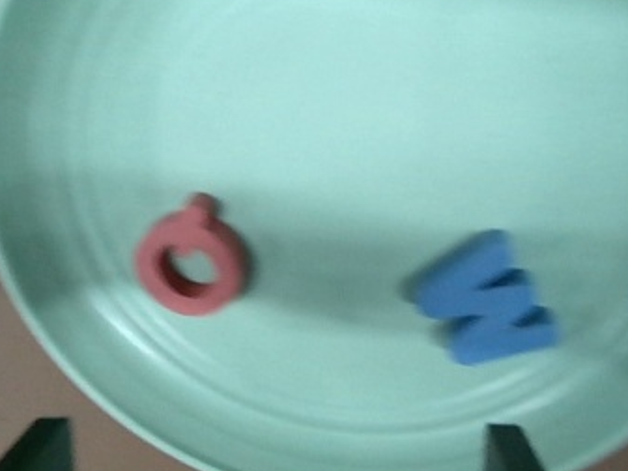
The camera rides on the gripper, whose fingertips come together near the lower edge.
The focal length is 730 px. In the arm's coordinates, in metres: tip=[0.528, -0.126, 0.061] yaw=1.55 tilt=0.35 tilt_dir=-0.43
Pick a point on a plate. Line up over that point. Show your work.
Plate: pixel (384, 14)
Spot straight below the gripper: (321, 310)
Gap right in the image ≈ 0.017 m
Gap up in the image ≈ 0.089 m
Image right, in the arm's axes = (cos(yaw), sin(yaw)) = (cos(1.55), sin(1.55)) = (0.021, 1.000)
Image up, in the arm's axes = (-sin(yaw), cos(yaw)) = (-1.000, 0.021)
Move = gap right × image right + gap up × image up = 0.017 × (0.021, 1.000) + 0.089 × (-1.000, 0.021) = (-0.089, 0.019) m
Goal = tip + move = (0.528, -0.126) + (-0.089, 0.019) = (0.439, -0.107) m
Length of the move = √((-0.089)² + 0.019²) = 0.091 m
Lined up before moving (within 0.02 m)? 0.091 ≥ 0.02, so no
